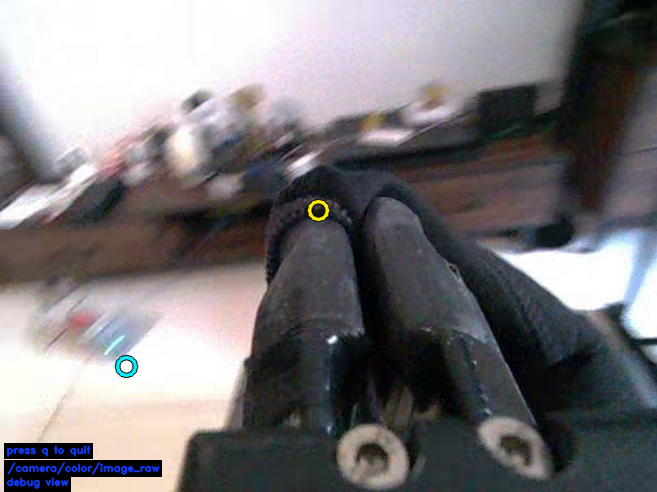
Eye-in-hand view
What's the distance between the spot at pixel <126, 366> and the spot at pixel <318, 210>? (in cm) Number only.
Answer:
123.2
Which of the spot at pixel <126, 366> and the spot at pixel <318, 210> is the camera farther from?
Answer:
spot at pixel <126, 366>
